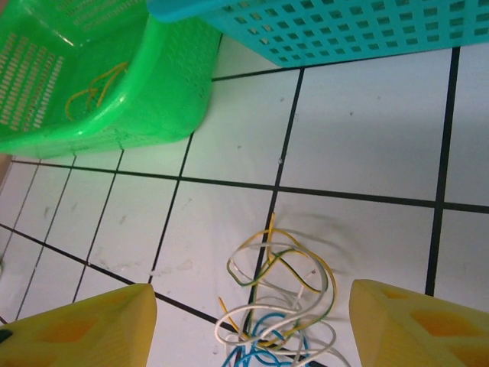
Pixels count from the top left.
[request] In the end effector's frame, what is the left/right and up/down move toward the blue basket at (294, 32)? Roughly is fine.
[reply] 3cm to the right, 7cm up
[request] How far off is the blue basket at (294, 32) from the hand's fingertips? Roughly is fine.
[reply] 16cm
